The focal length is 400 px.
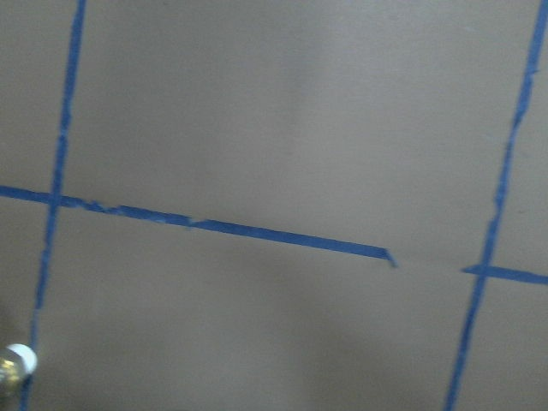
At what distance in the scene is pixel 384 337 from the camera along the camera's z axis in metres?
0.36

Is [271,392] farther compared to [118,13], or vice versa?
[271,392]

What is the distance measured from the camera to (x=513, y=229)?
1.169 feet

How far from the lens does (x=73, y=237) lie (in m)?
0.36

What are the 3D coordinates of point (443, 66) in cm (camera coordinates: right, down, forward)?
(14.7, -12.1, 34.6)

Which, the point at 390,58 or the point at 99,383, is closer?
the point at 390,58

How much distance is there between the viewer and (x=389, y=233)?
0.36 metres

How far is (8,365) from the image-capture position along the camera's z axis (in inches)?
13.68

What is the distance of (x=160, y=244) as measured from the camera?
0.36 m

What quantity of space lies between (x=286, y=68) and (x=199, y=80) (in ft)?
0.25

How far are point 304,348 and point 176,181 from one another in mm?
193

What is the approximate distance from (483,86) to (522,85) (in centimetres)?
3.5

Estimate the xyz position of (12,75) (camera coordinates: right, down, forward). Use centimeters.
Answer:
(-23.4, -11.4, 35.1)

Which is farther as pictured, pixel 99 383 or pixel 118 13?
pixel 99 383

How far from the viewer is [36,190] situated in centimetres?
35.8

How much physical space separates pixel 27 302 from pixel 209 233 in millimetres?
182

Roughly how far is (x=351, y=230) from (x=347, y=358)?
0.12 meters

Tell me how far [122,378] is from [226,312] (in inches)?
4.60

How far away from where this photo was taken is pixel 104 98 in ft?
1.15

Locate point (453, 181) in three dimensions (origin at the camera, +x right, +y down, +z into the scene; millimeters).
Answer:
(159, -21, 353)

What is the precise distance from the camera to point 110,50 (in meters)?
0.35
